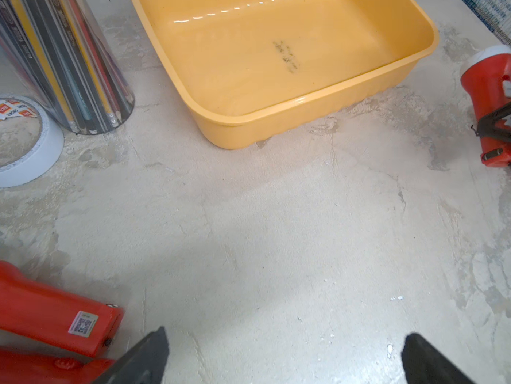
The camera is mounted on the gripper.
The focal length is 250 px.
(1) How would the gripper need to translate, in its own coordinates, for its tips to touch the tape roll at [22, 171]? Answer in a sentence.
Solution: Move 26.0 centimeters to the left, 1.0 centimeters up and 16.6 centimeters forward.
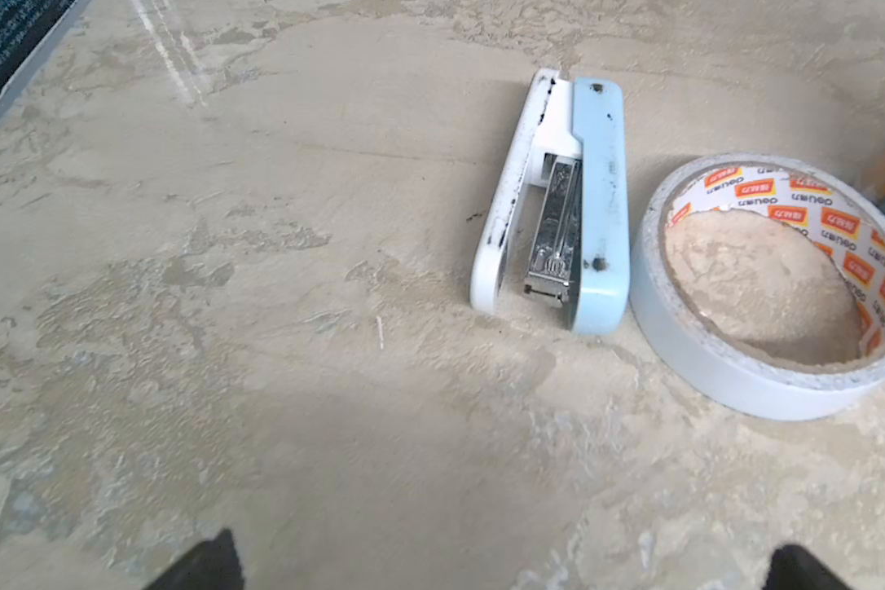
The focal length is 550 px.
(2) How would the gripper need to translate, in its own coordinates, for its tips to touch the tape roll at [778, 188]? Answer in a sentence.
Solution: Move 10.3 centimeters to the right, 1.8 centimeters up and 13.6 centimeters forward.
